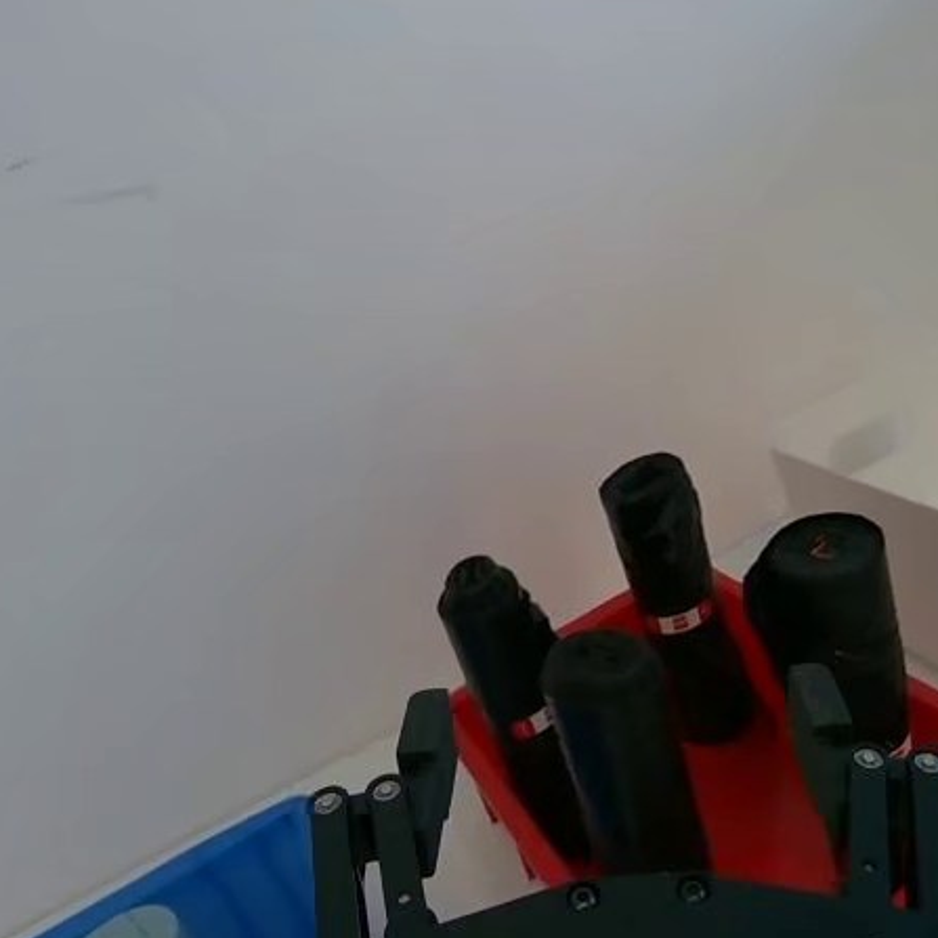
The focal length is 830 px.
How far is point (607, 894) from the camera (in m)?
0.130
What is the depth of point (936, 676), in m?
0.445
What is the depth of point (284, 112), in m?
0.429
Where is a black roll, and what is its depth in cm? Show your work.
Position in the image: (605, 685)
Edges: (572, 768), (678, 741)
Span in pixels = sqrt((678 - 572)^2 + (768 - 741)^2) = 109 px
True span: about 3.6 cm
Distance from the camera = focal length * true span / span in pixels = 830 * 3.6 / 109 = 27.4 cm
